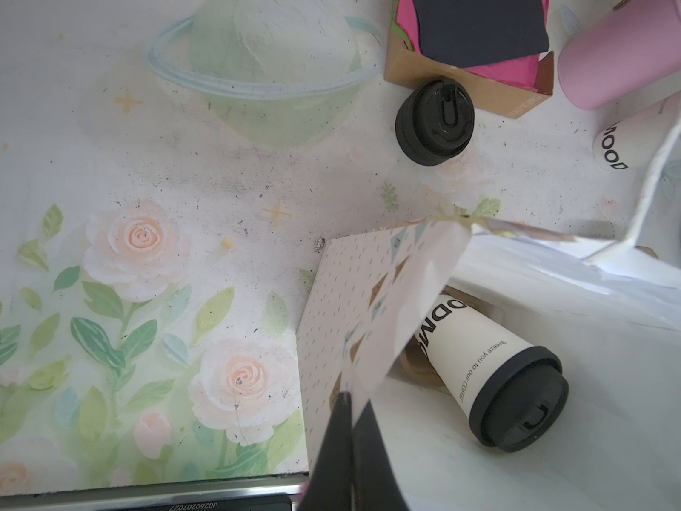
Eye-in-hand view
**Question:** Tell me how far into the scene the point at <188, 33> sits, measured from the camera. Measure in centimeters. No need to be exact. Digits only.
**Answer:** 32

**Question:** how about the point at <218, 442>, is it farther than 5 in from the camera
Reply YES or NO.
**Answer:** YES

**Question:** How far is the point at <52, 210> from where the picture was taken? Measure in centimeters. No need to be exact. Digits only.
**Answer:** 29

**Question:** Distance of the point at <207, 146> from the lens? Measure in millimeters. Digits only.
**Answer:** 320

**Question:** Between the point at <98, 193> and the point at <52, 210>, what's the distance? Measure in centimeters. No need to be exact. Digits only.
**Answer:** 4

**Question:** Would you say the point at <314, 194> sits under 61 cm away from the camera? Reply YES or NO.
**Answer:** YES

